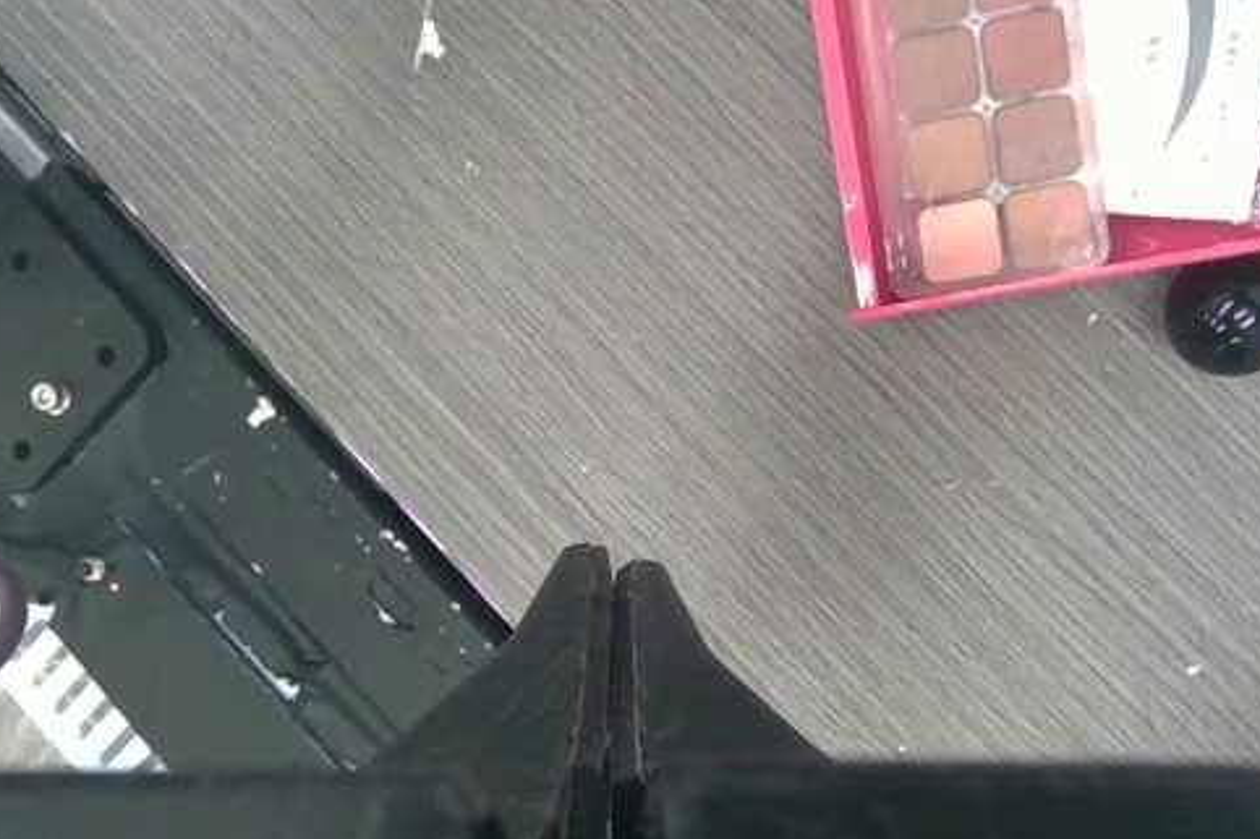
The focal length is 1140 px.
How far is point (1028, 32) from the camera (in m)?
0.273
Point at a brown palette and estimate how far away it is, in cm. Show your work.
Position in the image: (992, 197)
Edge pixels: (883, 52), (1075, 26)
Size in pixels = sqrt((1075 - 883)**2 + (52 - 26)**2) = 194 px
Real size ~ 4.5 cm
Distance from the camera = focal length * real size / size in pixels = 1140 * 4.5 / 194 = 26.4 cm
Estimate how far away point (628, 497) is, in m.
0.318
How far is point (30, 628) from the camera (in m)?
0.349
